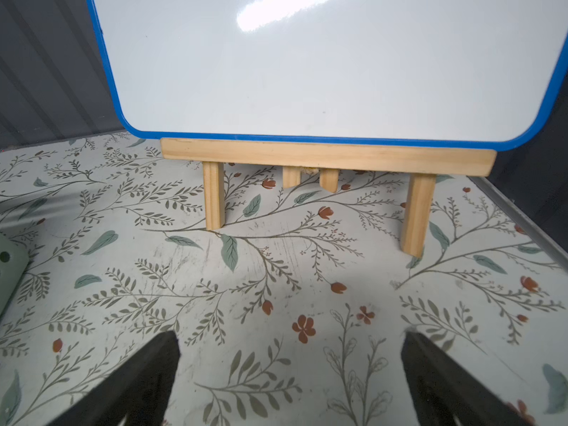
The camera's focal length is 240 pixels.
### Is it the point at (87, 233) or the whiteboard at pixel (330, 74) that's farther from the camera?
point at (87, 233)

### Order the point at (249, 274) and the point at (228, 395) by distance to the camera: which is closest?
point at (228, 395)

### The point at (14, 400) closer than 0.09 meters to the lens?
No

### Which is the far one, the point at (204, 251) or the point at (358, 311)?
point at (204, 251)

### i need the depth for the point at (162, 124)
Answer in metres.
0.176

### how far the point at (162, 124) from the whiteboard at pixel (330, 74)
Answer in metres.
0.122

